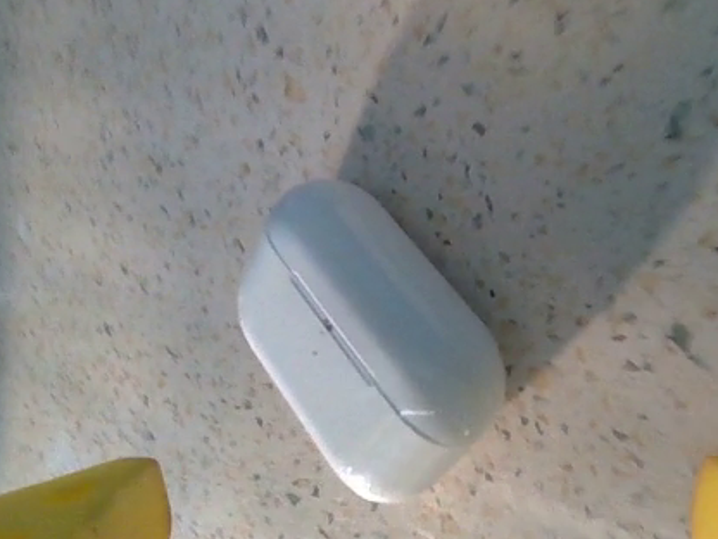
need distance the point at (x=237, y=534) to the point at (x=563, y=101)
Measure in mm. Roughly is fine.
152 mm
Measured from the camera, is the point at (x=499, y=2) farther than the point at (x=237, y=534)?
no
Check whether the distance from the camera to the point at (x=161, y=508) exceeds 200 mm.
no
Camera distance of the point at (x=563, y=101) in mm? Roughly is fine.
106 mm
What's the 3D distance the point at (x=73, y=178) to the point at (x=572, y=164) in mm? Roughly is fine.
185 mm
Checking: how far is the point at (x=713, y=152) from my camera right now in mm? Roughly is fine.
91 mm
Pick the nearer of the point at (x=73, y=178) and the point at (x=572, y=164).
the point at (x=572, y=164)
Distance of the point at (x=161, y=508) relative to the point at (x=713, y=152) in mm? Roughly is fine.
92 mm
